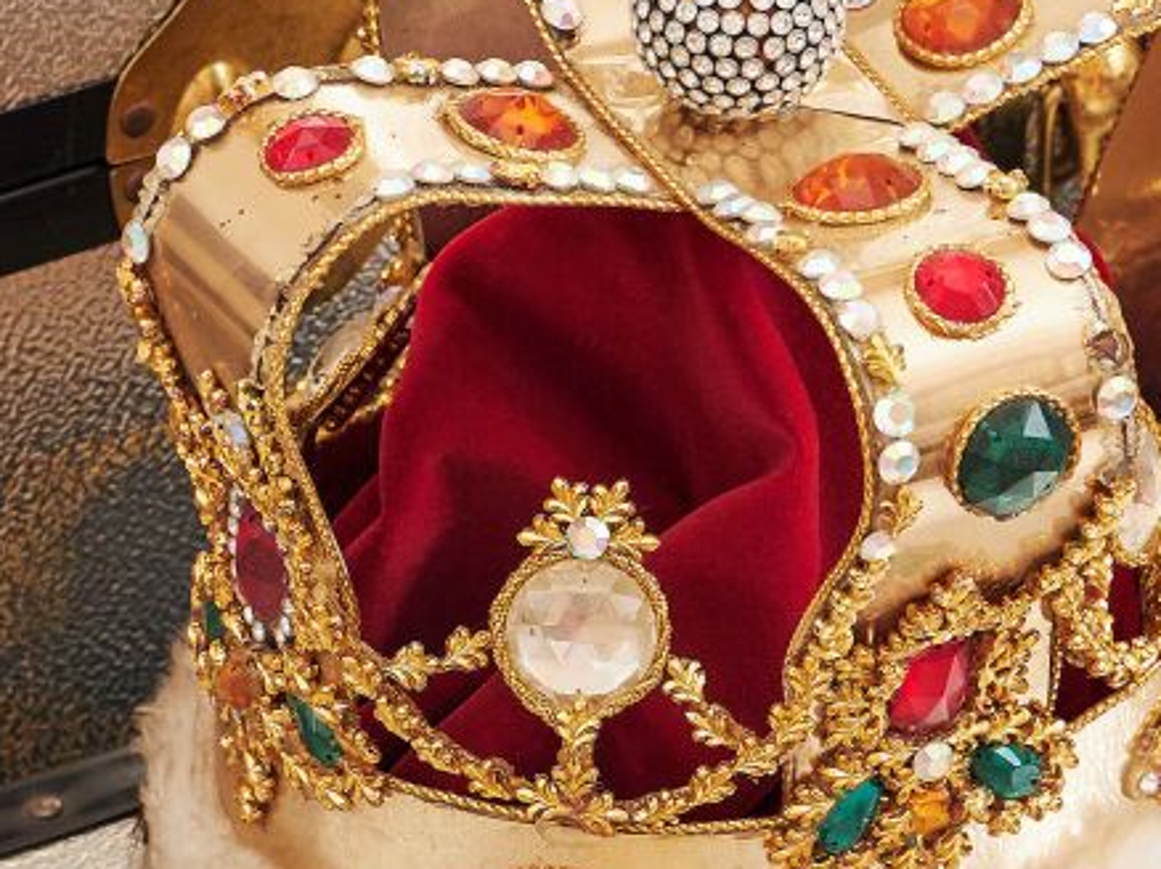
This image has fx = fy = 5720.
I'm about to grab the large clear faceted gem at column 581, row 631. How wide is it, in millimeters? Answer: 31 millimeters
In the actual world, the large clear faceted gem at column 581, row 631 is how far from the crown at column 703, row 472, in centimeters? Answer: 9.7 centimeters
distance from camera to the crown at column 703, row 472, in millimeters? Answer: 1206 millimeters
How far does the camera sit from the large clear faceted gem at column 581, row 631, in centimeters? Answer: 111.9 centimeters
